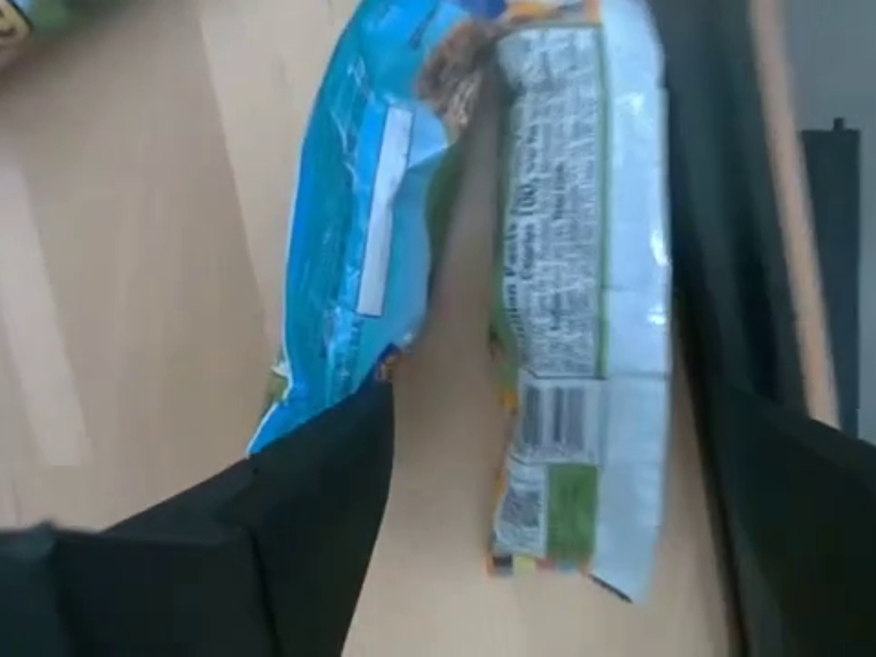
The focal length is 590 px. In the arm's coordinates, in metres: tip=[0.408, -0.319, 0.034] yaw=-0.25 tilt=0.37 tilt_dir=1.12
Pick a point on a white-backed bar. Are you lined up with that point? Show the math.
White-backed bar: at (577, 291)
Going straight down, the gripper lands at: (540, 417)
Gap right in the picture: about 0.007 m
Gap up in the picture: about 0.026 m
Picture right, in the arm's axes = (cos(yaw), sin(yaw)) = (cos(-0.25), sin(-0.25)) = (0.969, -0.247)
Picture up, in the arm's axes = (-sin(yaw), cos(yaw)) = (0.247, 0.969)
Move = gap right * picture right + gap up * picture up = 0.007 * (0.969, -0.247) + 0.026 * (0.247, 0.969) = (0.013, 0.023) m
New position = tip + move = (0.408, -0.319) + (0.013, 0.023) = (0.421, -0.296) m
Length of the move = sqrt(0.013^2 + 0.023^2) = 0.026 m
Lined up (within 0.02 m)? 0.026 >= 0.02, so no
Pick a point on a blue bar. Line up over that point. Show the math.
Blue bar: at (358, 201)
Going straight down, the gripper lands at: (540, 417)
Gap right in the picture: about -0.038 m
Gap up in the picture: about 0.043 m
Picture right, in the arm's axes = (cos(yaw), sin(yaw)) = (cos(-0.25), sin(-0.25)) = (0.969, -0.247)
Picture up, in the arm's axes = (-sin(yaw), cos(yaw)) = (0.247, 0.969)
Move = gap right * picture right + gap up * picture up = -0.038 * (0.969, -0.247) + 0.043 * (0.247, 0.969) = (-0.026, 0.051) m
New position = tip + move = (0.408, -0.319) + (-0.026, 0.051) = (0.382, -0.268) m
Length of the move = sqrt((-0.026)^2 + 0.051^2) = 0.057 m
Lined up before the move (within 0.02 m)? 0.057 >= 0.02, so no
